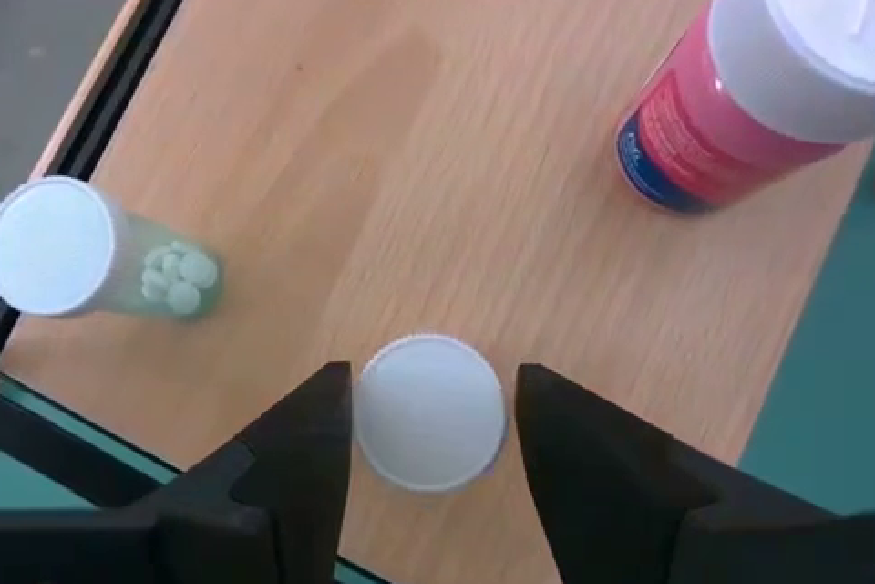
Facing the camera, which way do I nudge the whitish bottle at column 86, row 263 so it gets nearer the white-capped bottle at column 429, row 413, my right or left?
Left
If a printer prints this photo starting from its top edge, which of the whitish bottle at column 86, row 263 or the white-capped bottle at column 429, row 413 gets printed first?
The whitish bottle
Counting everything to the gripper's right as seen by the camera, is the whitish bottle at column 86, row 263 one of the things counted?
No
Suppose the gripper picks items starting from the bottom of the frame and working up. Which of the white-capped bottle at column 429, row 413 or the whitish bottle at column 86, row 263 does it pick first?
The white-capped bottle
